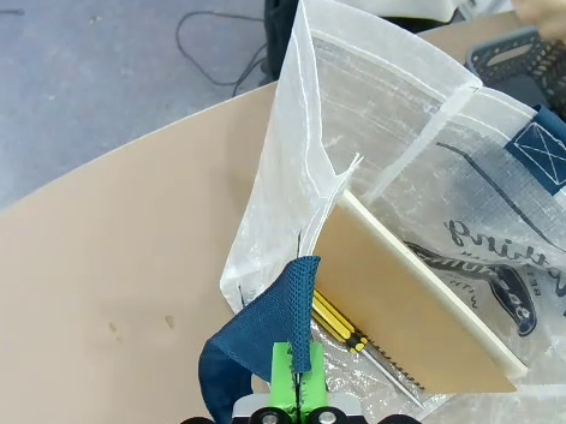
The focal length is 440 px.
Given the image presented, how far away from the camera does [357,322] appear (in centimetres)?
40.0

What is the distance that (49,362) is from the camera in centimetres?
38.6

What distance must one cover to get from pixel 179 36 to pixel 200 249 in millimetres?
1269

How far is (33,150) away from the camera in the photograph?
1309 millimetres

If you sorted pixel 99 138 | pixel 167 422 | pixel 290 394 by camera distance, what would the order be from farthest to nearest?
pixel 99 138 → pixel 167 422 → pixel 290 394

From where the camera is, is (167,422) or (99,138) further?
(99,138)

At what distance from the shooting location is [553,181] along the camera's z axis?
0.20 metres

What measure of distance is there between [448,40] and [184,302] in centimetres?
47.7

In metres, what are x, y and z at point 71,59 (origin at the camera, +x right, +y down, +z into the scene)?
(-0.776, -0.571, 1.413)

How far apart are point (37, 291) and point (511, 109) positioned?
44.6cm

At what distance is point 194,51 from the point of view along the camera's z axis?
1456mm

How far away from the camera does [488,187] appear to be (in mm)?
241

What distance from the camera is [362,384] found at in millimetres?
411

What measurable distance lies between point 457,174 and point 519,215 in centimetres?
4.8

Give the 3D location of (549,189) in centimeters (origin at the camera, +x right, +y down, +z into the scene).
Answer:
(14.4, -1.5, 20.6)

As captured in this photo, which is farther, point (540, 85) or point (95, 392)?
point (540, 85)

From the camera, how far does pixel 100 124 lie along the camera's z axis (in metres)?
1.35
